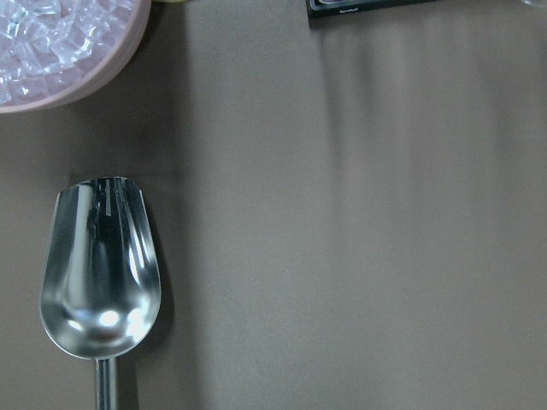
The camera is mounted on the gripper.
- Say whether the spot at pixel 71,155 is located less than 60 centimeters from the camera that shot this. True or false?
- True.
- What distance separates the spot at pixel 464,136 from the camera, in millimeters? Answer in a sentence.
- The spot at pixel 464,136 is at a depth of 354 millimeters.
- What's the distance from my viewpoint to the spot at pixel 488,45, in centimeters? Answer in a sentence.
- Seen from the camera, the spot at pixel 488,45 lies at a depth of 34.9 centimeters.
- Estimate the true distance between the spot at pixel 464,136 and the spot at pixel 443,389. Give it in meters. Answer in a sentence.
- A straight line from the spot at pixel 464,136 to the spot at pixel 443,389 would be 0.235 meters long.
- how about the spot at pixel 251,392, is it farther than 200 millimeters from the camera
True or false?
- True.
